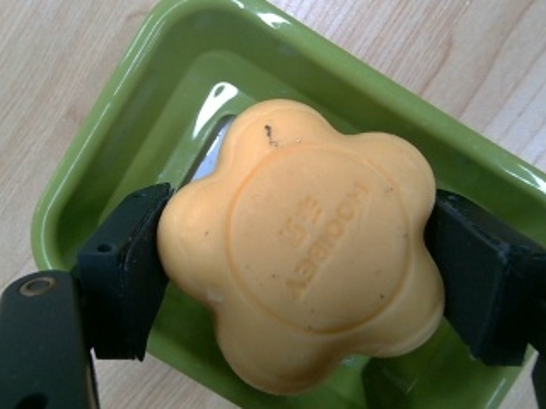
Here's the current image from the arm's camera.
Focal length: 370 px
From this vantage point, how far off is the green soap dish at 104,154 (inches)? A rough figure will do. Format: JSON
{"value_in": 4}
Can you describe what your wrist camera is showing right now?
My black gripper fingers are on either side of a yellow-orange, flower-shaped object with rounded lobes. It is over a glossy green rectangular dish. The dish rests on a light wood-grain surface.
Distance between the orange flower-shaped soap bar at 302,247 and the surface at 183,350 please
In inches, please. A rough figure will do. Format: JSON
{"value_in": 2}
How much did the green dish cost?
I can't tell from the photo.
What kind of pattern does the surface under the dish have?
It has a light wood-grain pattern.
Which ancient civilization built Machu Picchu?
The Inca.
